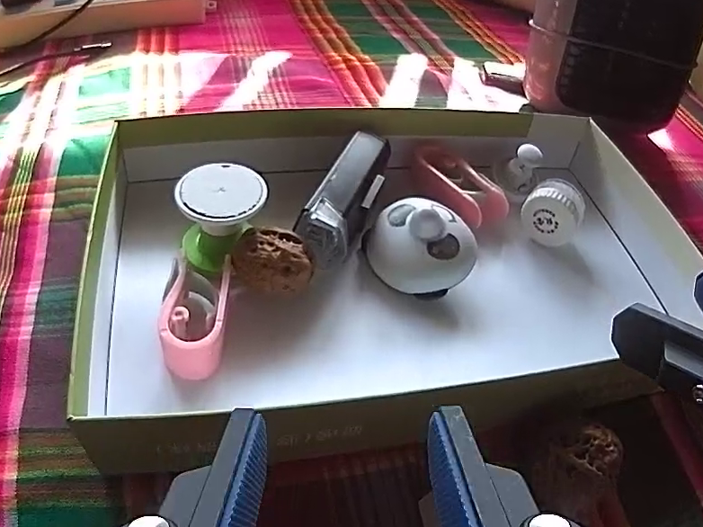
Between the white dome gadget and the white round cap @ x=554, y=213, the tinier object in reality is the white round cap.
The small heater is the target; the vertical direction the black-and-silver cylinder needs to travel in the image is up.
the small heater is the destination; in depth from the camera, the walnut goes farther
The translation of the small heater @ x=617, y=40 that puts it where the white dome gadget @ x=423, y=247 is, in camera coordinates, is 13.2 cm to the left, 13.1 cm down and 7.2 cm back.
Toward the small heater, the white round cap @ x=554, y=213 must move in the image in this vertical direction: up.
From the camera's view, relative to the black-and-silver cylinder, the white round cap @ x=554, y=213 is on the right.
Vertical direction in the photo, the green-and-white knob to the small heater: up.
